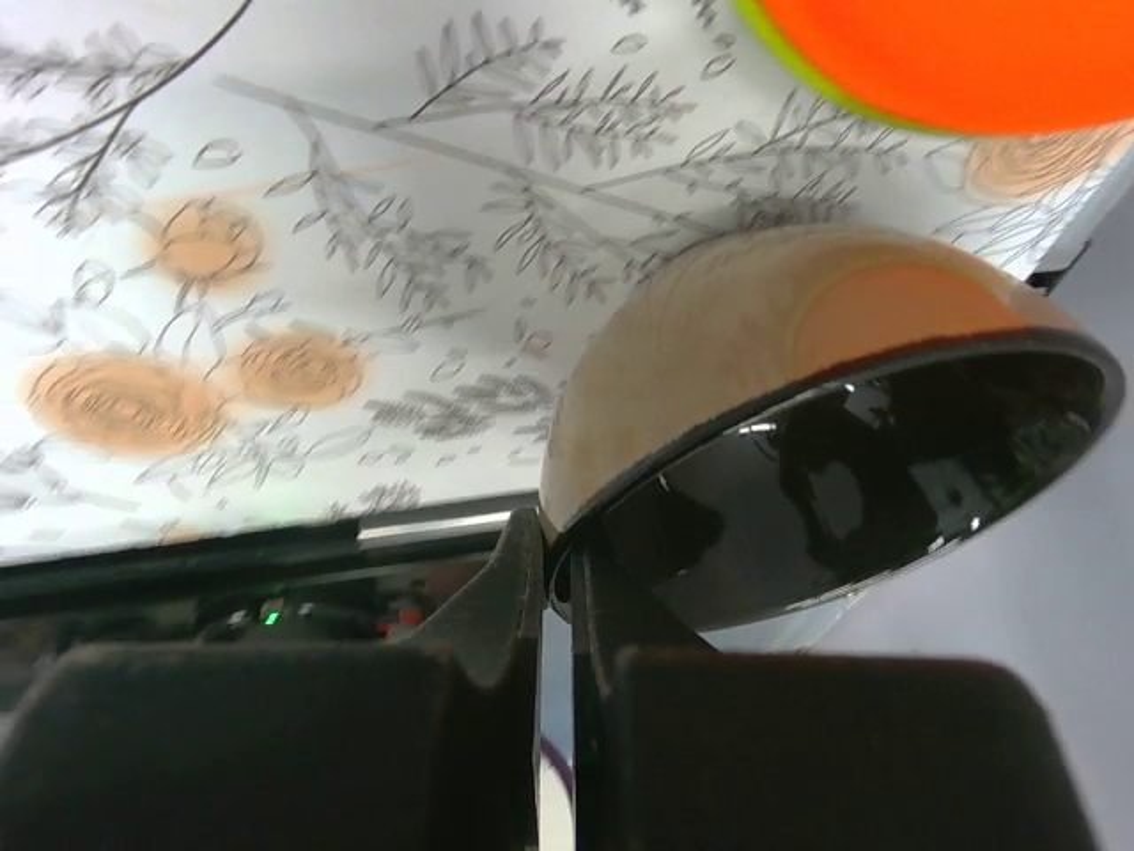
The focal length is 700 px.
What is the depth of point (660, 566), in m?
0.179
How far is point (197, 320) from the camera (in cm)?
14.4
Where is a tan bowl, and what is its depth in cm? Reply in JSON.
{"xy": [876, 362], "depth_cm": 9.4}
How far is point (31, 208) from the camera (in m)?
0.117
